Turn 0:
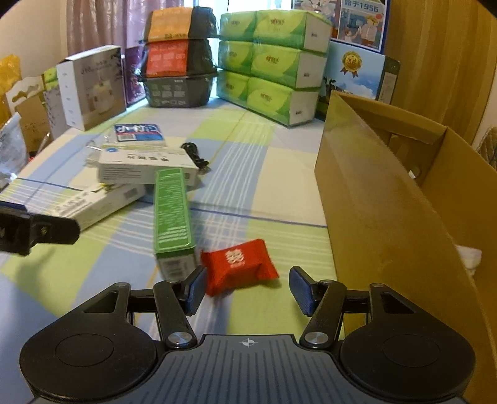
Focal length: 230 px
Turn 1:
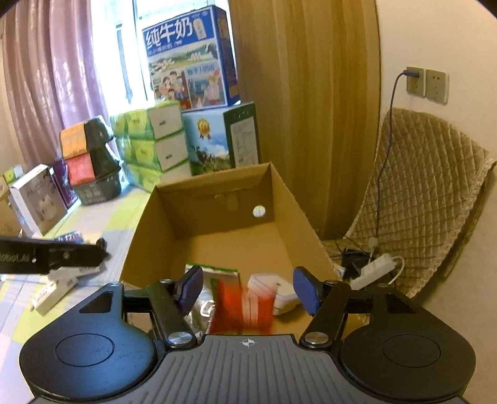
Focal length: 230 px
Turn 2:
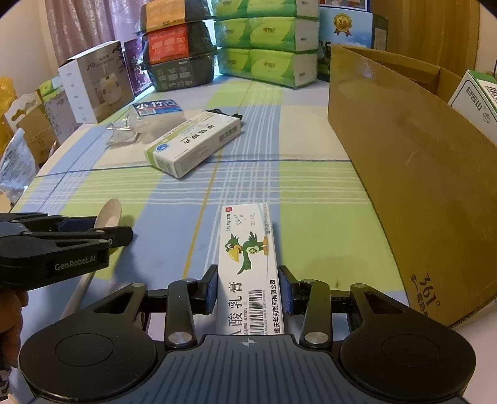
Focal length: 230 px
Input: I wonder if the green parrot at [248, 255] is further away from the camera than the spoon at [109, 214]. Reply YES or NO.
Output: NO.
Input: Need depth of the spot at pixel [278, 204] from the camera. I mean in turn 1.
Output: Roughly 394 mm.
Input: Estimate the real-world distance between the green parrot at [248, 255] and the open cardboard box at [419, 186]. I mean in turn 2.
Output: Roughly 124 mm.
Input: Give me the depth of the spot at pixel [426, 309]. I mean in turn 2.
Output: Roughly 114 mm.
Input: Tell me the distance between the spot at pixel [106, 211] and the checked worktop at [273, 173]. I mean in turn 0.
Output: Roughly 230 mm.
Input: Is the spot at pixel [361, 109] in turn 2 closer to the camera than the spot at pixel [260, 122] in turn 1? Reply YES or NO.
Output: YES.
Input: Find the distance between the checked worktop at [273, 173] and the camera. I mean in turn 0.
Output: Roughly 328 mm.
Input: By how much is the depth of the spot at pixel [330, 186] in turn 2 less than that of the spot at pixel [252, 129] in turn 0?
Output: 199 mm.
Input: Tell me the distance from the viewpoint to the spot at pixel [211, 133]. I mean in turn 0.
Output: Roughly 413 mm.
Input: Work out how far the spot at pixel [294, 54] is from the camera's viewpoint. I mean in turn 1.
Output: Roughly 565 mm.
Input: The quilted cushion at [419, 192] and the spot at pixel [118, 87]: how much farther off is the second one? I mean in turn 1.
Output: Roughly 857 mm.
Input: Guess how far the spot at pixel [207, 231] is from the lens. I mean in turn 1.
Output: Roughly 458 mm.
